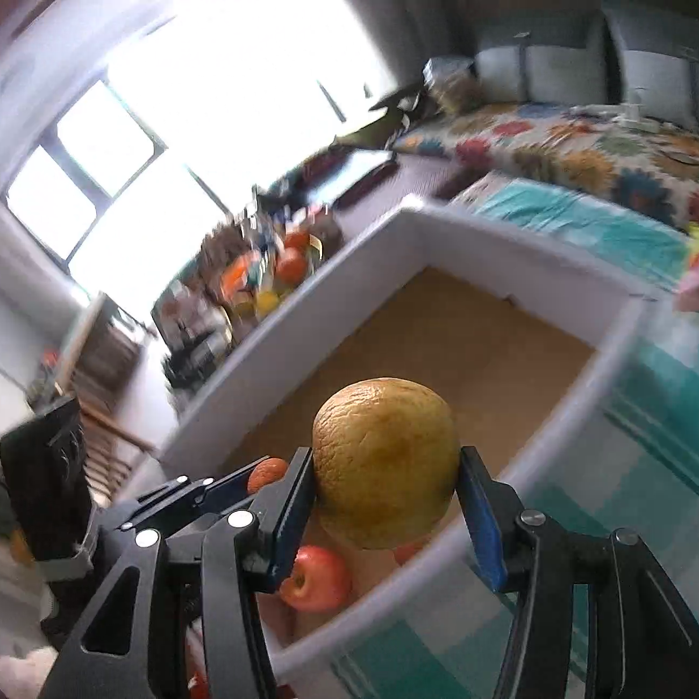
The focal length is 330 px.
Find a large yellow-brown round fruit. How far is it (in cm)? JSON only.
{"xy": [386, 447], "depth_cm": 9.5}
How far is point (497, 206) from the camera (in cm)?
44.3
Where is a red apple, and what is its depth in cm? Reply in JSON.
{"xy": [318, 583], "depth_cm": 23.1}
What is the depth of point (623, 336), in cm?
17.0
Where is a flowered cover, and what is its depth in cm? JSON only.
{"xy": [581, 149], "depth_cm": 56.4}
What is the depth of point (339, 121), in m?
2.40
